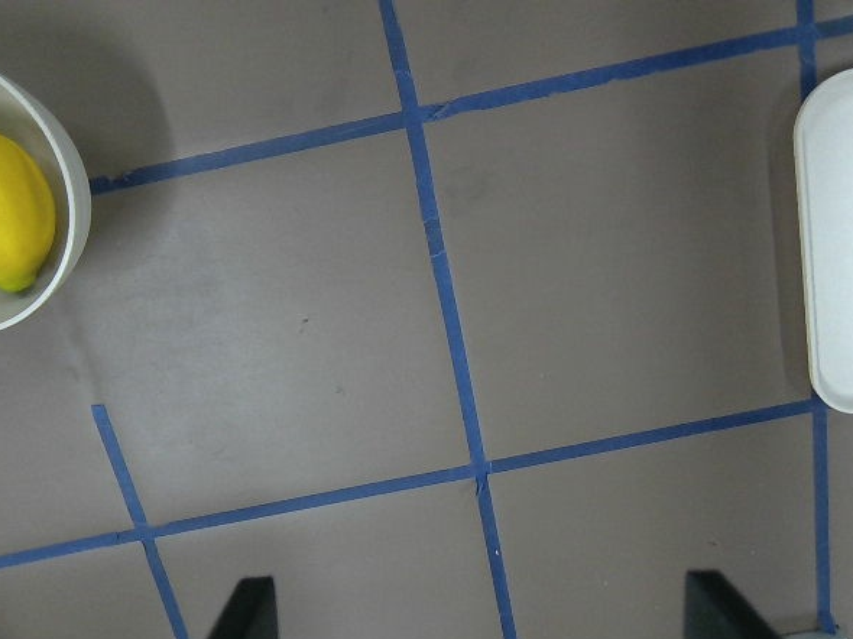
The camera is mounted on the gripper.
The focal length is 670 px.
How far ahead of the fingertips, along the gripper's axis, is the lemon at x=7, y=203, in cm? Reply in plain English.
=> That'd be 22.1 cm.
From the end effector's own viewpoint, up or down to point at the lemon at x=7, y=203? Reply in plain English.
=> In the picture, up.
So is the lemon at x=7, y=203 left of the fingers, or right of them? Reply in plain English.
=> left
